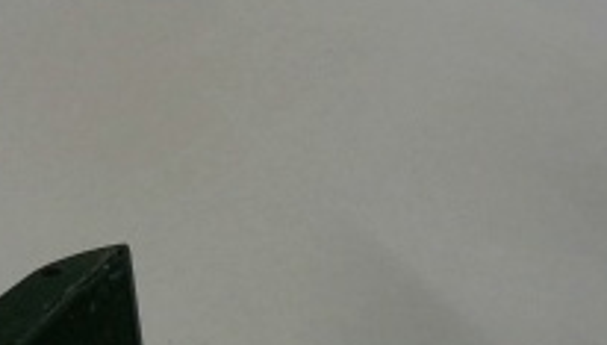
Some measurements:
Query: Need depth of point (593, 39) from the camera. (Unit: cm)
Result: 18.2
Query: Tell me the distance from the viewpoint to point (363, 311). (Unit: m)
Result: 0.149
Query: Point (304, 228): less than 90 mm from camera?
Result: nope
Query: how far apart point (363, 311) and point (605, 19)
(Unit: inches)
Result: 4.6
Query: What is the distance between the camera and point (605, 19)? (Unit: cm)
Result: 18.6
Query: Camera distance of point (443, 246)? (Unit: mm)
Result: 153
